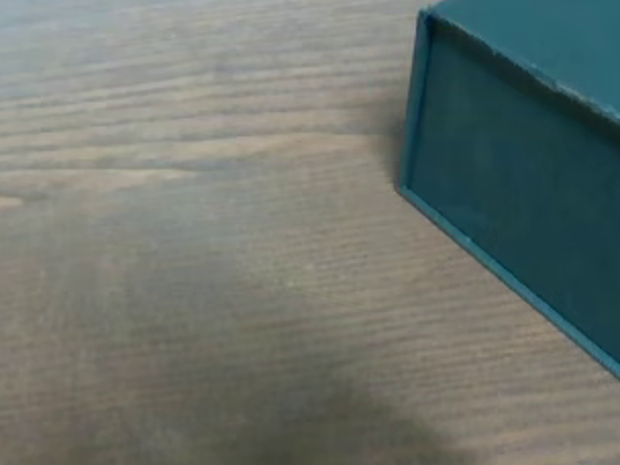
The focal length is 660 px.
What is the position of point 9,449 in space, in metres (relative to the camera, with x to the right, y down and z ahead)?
(-0.098, 0.071, 0.203)

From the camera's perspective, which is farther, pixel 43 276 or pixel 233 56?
pixel 233 56

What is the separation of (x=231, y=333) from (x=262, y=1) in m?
0.21

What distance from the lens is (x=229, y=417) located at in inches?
8.37

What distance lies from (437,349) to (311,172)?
3.76 inches

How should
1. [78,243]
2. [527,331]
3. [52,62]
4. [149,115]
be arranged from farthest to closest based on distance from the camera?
[52,62] → [149,115] → [78,243] → [527,331]

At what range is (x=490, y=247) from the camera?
0.25 metres

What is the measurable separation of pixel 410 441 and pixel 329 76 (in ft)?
0.61

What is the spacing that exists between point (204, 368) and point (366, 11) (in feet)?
0.74

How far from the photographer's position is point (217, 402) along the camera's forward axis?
216 millimetres

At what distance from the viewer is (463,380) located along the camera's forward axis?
224 millimetres

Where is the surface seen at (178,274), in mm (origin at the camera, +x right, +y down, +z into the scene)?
(-51, 16, 249)

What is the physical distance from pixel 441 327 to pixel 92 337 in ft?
0.41

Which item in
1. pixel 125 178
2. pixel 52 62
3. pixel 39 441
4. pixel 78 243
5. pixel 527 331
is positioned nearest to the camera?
pixel 39 441

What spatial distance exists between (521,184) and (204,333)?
0.386 feet

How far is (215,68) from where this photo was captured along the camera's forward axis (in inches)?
13.09

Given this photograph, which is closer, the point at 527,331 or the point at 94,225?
the point at 527,331

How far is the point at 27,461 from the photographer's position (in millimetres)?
200

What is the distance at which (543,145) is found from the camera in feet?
0.69

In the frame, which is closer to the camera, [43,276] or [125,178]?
[43,276]

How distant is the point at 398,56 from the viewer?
33.8 centimetres

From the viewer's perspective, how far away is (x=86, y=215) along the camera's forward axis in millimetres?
268

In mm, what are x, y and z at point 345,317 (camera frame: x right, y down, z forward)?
(12, 30, 239)
